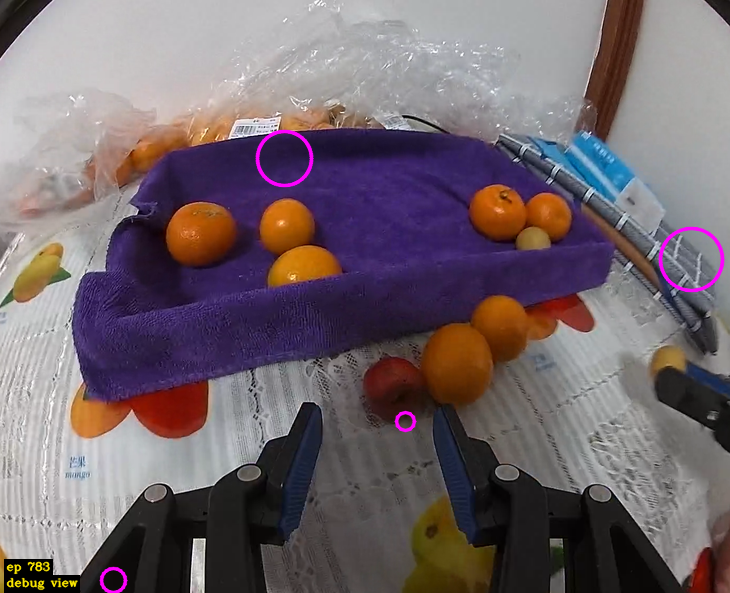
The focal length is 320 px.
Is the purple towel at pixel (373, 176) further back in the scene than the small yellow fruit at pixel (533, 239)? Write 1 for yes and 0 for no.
1
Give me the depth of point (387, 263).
about 19.1 centimeters
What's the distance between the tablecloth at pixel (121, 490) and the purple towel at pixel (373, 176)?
about 29.0 centimeters
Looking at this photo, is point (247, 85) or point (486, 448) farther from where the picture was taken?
point (247, 85)
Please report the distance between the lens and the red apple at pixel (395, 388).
about 12.1 centimeters
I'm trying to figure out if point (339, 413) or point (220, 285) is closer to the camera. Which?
point (339, 413)
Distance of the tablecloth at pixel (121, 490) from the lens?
about 8.6 centimeters
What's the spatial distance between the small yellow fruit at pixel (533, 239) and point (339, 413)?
about 17.3 centimeters
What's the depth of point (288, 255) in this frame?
about 14.3 centimeters
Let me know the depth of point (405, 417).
about 12.9 centimeters
